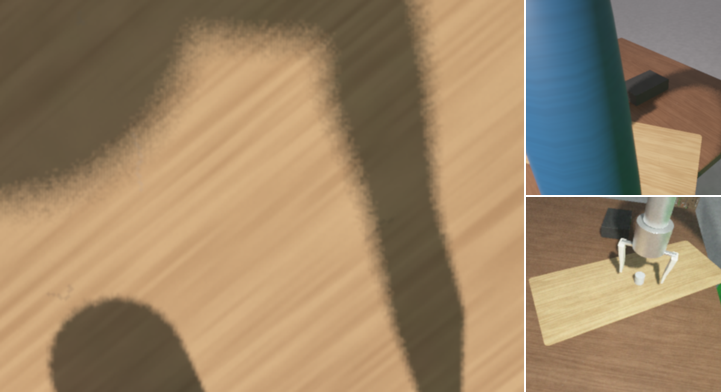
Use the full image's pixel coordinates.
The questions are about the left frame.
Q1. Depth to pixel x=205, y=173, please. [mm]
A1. 147

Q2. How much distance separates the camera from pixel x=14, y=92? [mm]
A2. 146

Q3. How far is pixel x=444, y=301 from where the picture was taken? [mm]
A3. 149

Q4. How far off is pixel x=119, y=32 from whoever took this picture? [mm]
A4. 146

